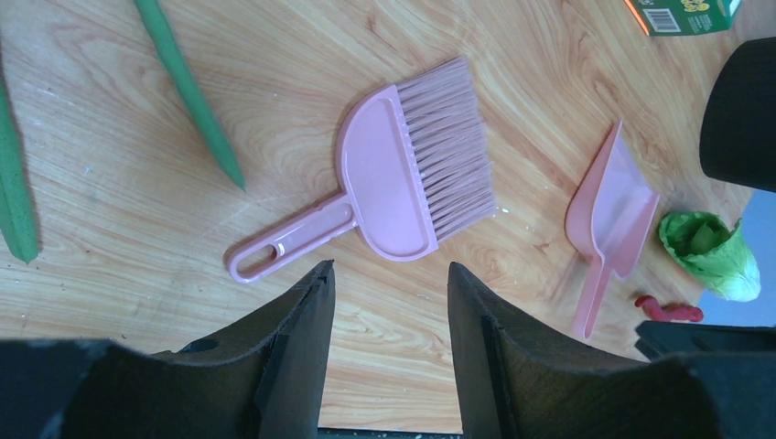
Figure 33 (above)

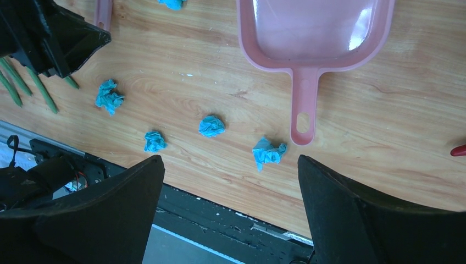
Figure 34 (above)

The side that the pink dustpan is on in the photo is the right.
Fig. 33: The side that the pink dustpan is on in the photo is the right.
